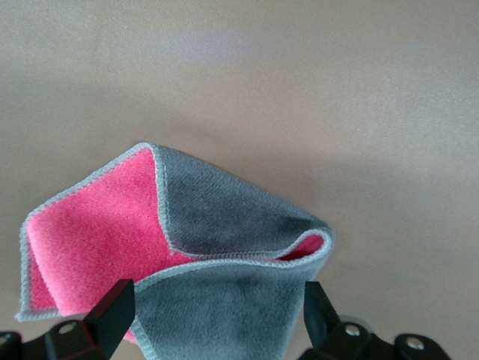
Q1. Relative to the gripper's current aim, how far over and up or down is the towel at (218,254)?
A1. 0.3 cm to the left and 1.3 cm up

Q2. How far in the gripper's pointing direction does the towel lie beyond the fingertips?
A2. 1.5 cm

